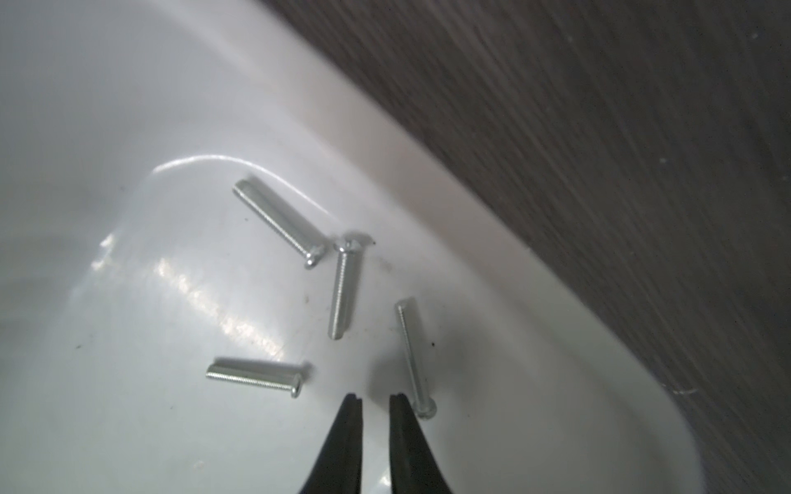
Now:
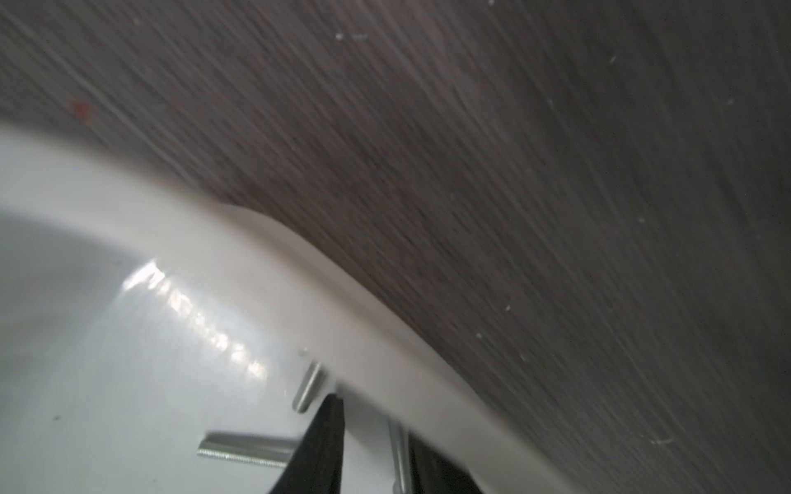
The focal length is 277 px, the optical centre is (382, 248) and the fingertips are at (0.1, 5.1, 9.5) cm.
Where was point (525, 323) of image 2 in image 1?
[546, 265]
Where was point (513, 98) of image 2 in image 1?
[533, 36]
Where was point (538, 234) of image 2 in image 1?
[558, 174]
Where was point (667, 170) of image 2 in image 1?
[689, 108]
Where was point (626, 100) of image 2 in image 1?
[646, 37]
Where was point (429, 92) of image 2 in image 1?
[451, 30]
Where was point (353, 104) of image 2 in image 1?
[378, 43]
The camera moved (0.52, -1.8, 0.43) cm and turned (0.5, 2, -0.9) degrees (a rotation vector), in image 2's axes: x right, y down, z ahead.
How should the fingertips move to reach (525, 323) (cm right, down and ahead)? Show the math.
In image 1: (546, 265)
Lens distortion: small
With the camera's turn undone = (546, 265) rotated by (-0.5, -2, 0.9) degrees = (533, 270)
Parallax in y = 270 - 323 = -53 px
Pixels from centre = 270 - 248 = 22 px
Depth = (focal length * move down - pixels from centre * move ahead) / parallax = (277 * (-1.8) - 22 * 0.43) / (-53) = (-498.6 - 9.46) / (-53) = -508.06 / (-53) = 9.6 cm
Right of the camera ~ 5.0 cm
Down from the camera ~ 2.4 cm
Offset = (right, down, depth) - fingertips = (5.0, 2.4, 9.6) - (0.1, 5.1, 9.5) = (4.9, -2.7, 0.1) cm
Is that point where the fingertips would close? no
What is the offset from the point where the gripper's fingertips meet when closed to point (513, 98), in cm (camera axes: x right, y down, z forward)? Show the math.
In image 1: (533, 36)
Lens distortion: small
With the camera's turn undone = (533, 36) rotated by (-0.5, -2, 0.9) degrees = (523, 46)
Parallax in y = 46 - 98 = -52 px
Pixels from centre = 46 - 248 = -202 px
Depth = (focal length * move down - pixels from centre * move ahead) / parallax = (277 * (-1.8) - (-202) * 0.43) / (-52) = (-498.6 - (-86.86)) / (-52) = -411.74 / (-52) = 7.9 cm
Right of the camera ~ 3.8 cm
Down from the camera ~ -4.0 cm
Offset = (right, down, depth) - fingertips = (3.8, -4.0, 7.9) - (0.1, 5.1, 9.5) = (3.7, -9.1, -1.6) cm
Is that point where the fingertips would close? no
